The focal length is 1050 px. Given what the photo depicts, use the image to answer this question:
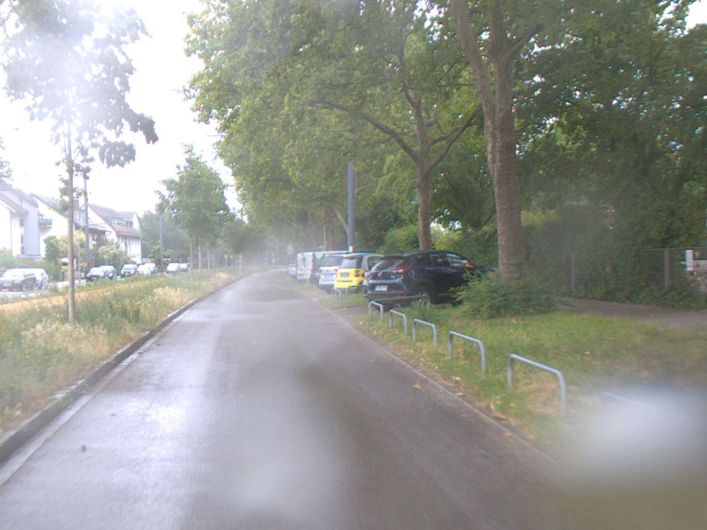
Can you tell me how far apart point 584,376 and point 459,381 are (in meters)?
1.51

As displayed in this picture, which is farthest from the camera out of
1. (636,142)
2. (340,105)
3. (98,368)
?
(340,105)

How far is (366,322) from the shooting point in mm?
22484

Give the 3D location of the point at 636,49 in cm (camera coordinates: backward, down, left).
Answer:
(-2917, -556, -762)

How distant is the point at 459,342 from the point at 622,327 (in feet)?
9.10

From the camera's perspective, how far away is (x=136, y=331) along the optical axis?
18793 millimetres

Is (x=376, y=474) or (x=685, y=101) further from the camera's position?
(x=685, y=101)

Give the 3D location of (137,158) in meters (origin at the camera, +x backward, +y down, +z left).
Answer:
(-18.18, -1.78, 3.77)

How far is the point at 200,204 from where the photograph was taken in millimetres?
49757

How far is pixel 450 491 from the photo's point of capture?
6965mm

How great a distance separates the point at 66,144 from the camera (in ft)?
56.7

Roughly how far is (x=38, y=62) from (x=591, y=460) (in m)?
11.4

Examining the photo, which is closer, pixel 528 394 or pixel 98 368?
pixel 528 394

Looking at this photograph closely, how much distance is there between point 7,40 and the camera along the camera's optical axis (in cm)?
1749

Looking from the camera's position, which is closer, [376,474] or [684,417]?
[376,474]

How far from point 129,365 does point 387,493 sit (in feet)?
26.2

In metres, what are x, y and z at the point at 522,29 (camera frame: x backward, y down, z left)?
(-23.26, -4.87, -3.65)

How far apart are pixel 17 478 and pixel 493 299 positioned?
1714cm

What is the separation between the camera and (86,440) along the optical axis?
840 centimetres

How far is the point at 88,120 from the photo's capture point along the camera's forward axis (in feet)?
57.4

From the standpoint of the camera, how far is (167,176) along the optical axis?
49.9 m

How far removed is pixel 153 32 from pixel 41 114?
99.0 inches

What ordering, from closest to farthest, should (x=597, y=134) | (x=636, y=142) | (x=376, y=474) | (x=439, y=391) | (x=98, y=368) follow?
(x=376, y=474)
(x=439, y=391)
(x=98, y=368)
(x=636, y=142)
(x=597, y=134)
